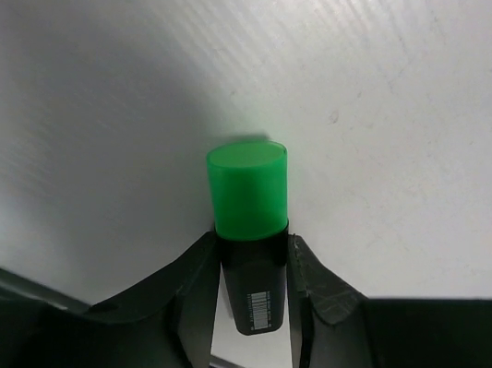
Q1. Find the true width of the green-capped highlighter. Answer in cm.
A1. 2.5

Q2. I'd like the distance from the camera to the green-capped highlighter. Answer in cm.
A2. 11.2

